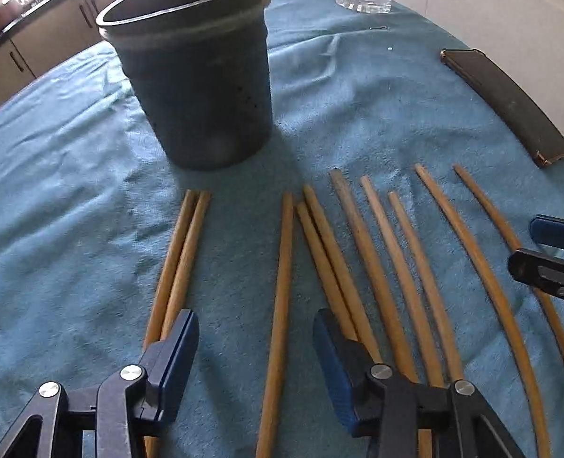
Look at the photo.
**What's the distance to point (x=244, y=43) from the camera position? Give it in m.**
0.11 metres from the camera.

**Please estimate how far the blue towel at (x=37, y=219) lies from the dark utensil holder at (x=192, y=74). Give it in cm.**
Approximately 16 centimetres.

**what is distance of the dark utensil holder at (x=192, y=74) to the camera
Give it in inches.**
The depth is 4 inches.

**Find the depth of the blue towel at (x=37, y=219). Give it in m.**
0.16 metres or so.

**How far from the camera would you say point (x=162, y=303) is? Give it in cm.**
It's about 13 centimetres away.

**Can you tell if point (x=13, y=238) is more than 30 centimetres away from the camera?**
no

